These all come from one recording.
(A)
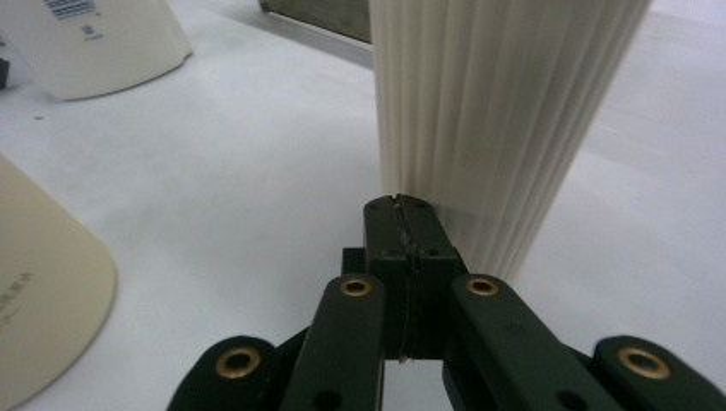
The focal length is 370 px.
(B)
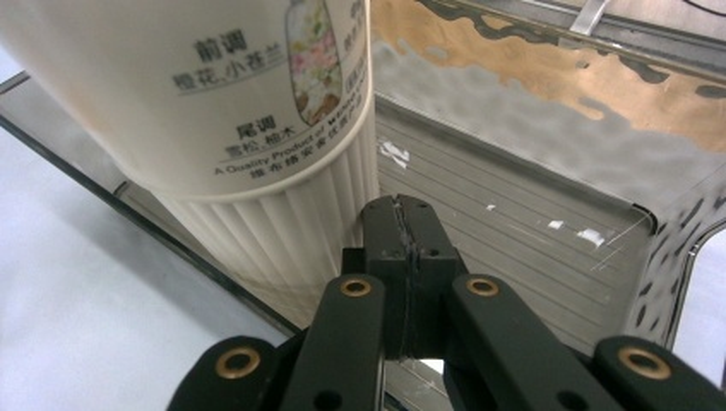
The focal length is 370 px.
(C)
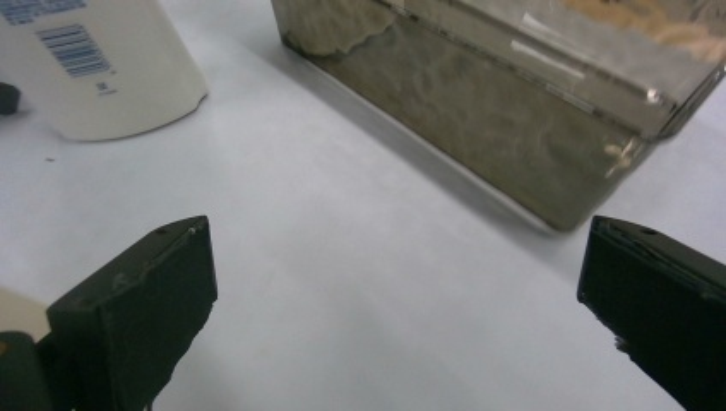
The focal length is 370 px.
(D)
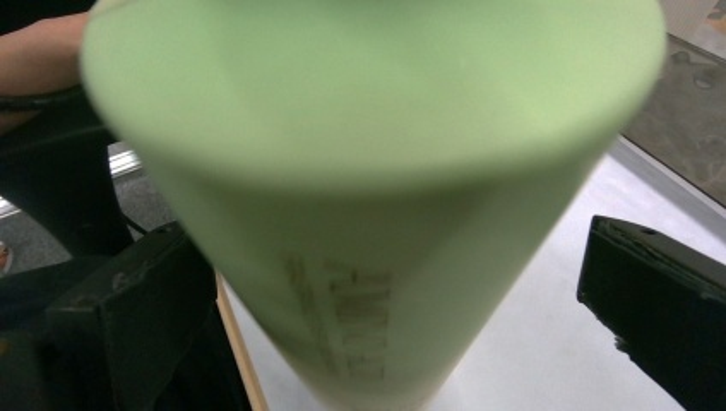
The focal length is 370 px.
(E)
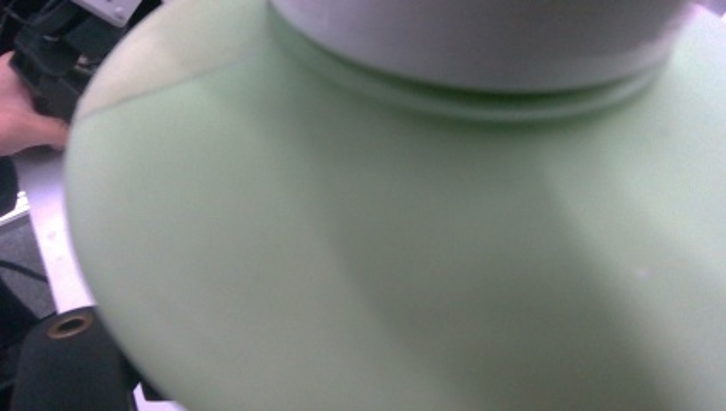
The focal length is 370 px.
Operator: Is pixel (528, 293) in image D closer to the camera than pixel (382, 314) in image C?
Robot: No.
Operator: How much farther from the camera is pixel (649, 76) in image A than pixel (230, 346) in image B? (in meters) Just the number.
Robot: 0.153
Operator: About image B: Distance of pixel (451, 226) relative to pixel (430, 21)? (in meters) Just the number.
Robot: 0.101
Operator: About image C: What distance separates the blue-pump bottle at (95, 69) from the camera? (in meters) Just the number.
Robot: 0.209
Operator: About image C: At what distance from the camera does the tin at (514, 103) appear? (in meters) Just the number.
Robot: 0.166
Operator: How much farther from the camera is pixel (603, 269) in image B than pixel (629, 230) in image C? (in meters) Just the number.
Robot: 0.095
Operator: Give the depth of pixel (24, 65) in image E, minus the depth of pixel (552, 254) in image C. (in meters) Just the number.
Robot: 0.051
